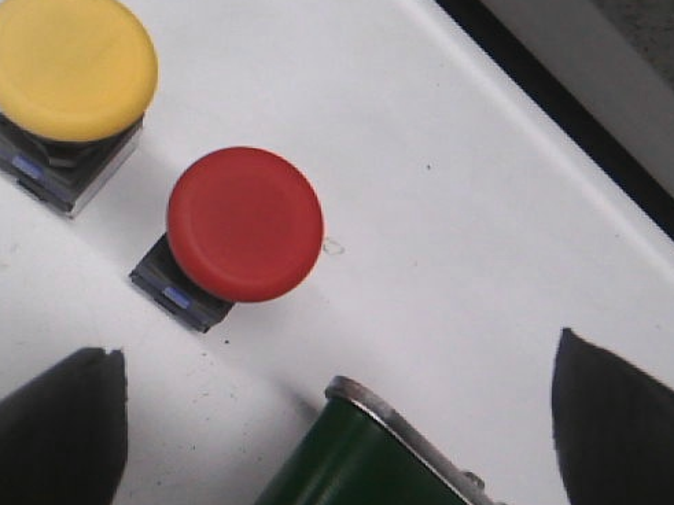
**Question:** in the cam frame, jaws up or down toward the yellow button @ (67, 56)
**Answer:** up

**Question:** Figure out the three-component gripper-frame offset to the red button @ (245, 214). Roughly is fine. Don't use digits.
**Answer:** two centimetres left, two centimetres up and six centimetres forward

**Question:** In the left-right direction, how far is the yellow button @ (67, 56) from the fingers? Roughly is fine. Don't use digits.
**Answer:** six centimetres left

